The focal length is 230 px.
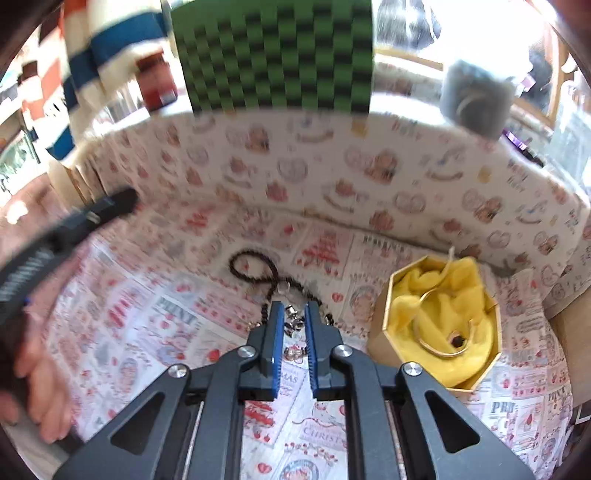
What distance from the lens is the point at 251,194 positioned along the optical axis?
0.288 meters

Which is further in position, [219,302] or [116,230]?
[116,230]

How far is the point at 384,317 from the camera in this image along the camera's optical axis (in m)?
0.147

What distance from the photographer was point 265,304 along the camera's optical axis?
7.87 inches

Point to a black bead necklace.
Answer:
(255,264)

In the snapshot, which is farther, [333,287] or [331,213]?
[331,213]

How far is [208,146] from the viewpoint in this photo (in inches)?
9.61

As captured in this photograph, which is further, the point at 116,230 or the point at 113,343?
the point at 116,230

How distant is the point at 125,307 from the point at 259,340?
20.5 centimetres

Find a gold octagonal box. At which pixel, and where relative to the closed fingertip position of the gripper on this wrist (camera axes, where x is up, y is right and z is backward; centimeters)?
(381, 321), offset (-1.7, 6.3, -2.4)

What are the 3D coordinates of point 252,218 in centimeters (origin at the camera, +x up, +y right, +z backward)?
(3.9, -5.3, -28.4)

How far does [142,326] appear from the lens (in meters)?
0.181

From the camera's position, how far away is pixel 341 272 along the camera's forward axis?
221 mm

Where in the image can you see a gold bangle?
[429, 347]

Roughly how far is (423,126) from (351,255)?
14.9 centimetres

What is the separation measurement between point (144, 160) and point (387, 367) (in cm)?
41.1

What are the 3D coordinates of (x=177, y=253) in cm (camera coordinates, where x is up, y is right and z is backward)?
(-0.5, -14.3, -25.1)

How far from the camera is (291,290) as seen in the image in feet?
0.694

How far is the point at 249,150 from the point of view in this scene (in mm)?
234

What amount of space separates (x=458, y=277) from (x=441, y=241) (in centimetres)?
8.0

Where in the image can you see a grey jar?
[477,98]
